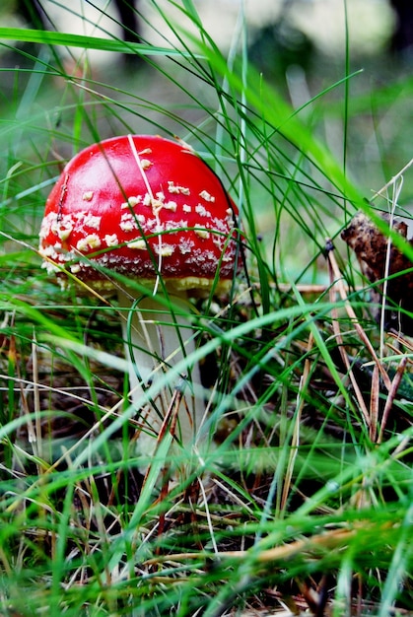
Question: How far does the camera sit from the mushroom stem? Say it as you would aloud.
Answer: Thirty-five centimetres

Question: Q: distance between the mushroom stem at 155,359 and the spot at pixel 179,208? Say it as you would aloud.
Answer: Seven centimetres

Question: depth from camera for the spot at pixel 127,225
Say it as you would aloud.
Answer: Thirty-one centimetres

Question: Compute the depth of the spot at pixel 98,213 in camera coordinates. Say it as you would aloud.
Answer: Thirty-one centimetres

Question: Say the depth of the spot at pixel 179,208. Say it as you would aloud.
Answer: Thirty-one centimetres

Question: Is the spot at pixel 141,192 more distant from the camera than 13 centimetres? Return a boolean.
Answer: True

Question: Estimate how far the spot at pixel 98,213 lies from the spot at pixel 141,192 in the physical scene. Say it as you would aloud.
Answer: Two centimetres

